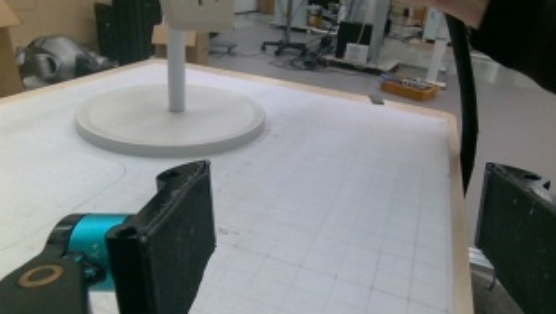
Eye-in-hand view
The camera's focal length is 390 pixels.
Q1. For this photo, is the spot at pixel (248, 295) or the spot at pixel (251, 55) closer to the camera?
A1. Looking at the spot at pixel (248, 295) and the spot at pixel (251, 55), the camera sits closer to the spot at pixel (248, 295).

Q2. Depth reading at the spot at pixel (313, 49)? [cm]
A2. From where the picture was taken, the spot at pixel (313, 49) is about 361.8 cm away.

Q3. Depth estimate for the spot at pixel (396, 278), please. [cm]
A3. The distance from the camera to the spot at pixel (396, 278) is 25.4 cm.

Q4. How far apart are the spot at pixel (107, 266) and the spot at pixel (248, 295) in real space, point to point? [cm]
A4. Going straight from the spot at pixel (107, 266) to the spot at pixel (248, 295) covers 17.1 cm.

